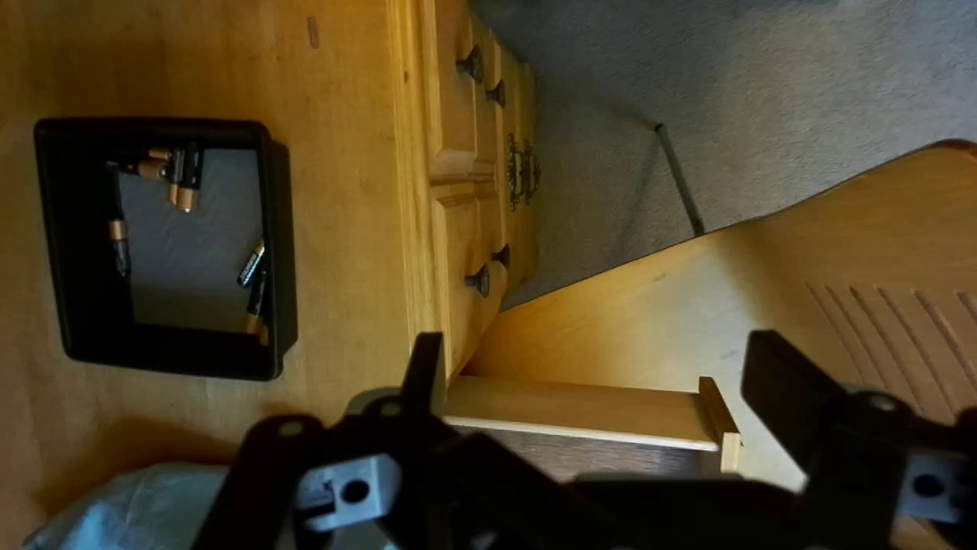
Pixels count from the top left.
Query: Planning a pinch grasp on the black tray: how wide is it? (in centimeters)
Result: 17.0 centimetres
